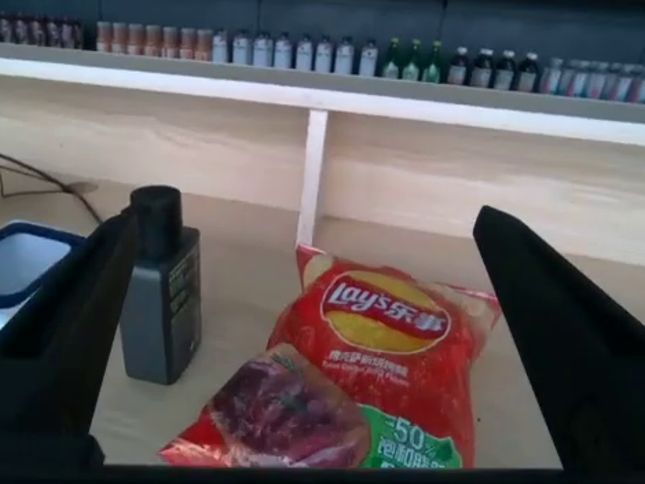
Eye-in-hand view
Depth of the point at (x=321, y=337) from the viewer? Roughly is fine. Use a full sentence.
The point at (x=321, y=337) sits 28 centimetres from the camera.
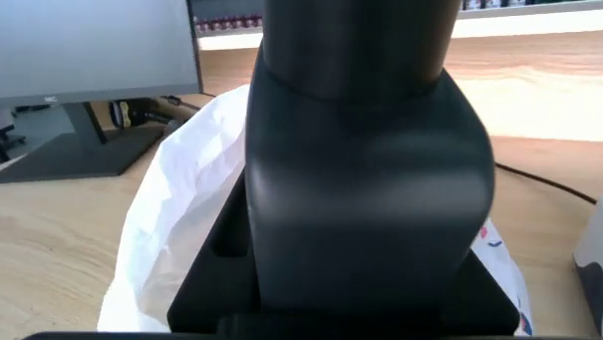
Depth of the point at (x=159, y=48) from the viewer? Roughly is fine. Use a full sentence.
The point at (x=159, y=48) sits 47 centimetres from the camera.
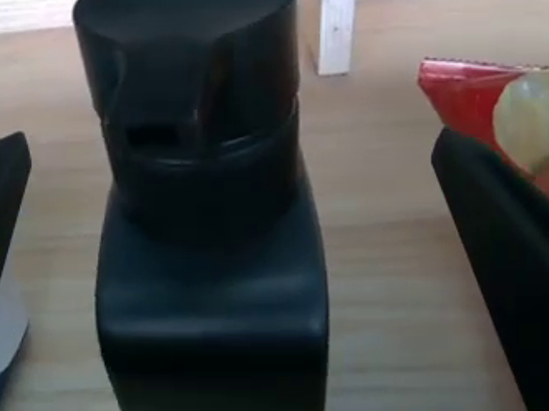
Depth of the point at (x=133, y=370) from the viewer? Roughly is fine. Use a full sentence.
The point at (x=133, y=370) sits 8 centimetres from the camera.
